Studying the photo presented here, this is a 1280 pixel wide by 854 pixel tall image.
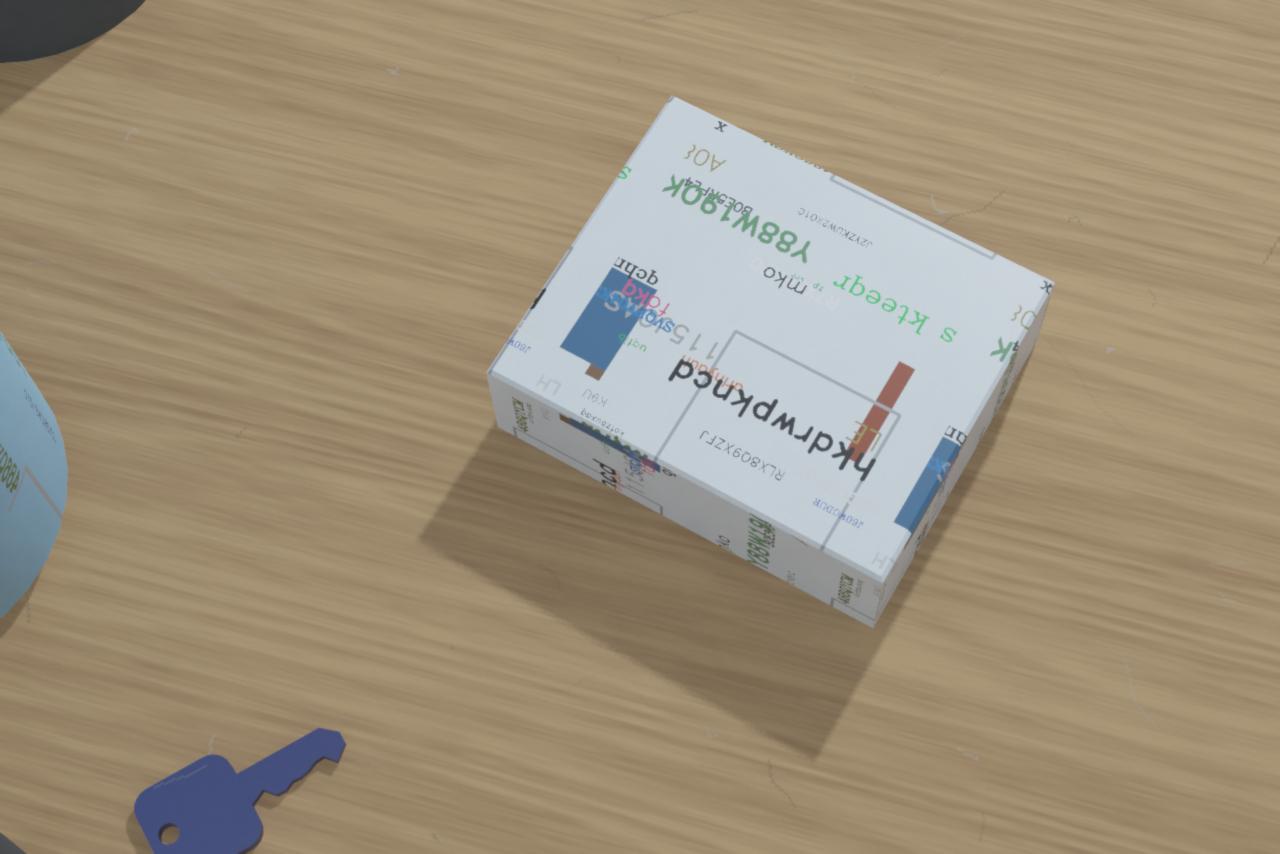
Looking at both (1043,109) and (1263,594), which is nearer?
(1263,594)

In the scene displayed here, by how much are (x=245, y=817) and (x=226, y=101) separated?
15.8cm

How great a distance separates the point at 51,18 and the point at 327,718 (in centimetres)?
16.5

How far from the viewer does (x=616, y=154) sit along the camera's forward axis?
48.1 cm

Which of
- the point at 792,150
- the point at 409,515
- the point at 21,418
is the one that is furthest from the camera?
the point at 792,150

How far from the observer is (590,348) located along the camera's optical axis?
43.2 cm

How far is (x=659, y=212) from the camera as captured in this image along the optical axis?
44.4cm

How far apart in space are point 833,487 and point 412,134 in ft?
0.424

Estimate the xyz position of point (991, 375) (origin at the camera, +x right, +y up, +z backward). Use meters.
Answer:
(0.066, 0.010, -0.428)

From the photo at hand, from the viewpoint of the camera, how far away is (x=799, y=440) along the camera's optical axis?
42.4cm

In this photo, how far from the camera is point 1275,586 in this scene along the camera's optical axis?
1.440 ft

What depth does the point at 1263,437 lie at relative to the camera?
1.481 ft

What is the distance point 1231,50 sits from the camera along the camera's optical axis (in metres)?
0.487

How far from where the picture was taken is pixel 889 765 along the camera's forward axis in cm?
42.7

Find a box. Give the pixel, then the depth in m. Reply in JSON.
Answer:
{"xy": [769, 357], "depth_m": 0.431}

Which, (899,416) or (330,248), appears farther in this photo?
(330,248)

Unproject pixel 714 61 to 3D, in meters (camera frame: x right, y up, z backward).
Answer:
(0.016, 0.079, -0.489)

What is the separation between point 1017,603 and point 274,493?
0.485 ft
